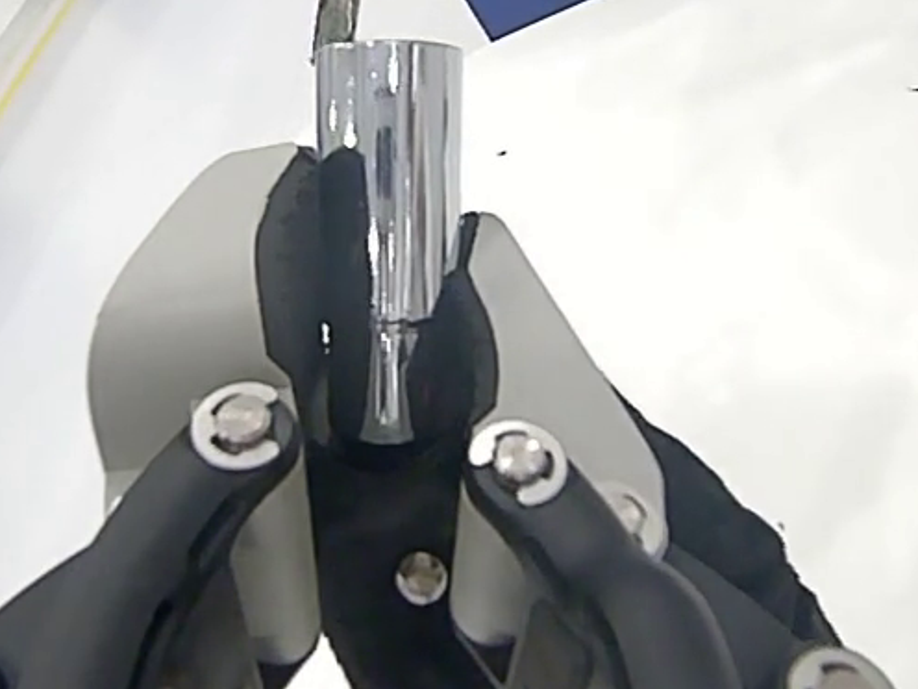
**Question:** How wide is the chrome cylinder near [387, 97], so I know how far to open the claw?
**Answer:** About 17 millimeters across.

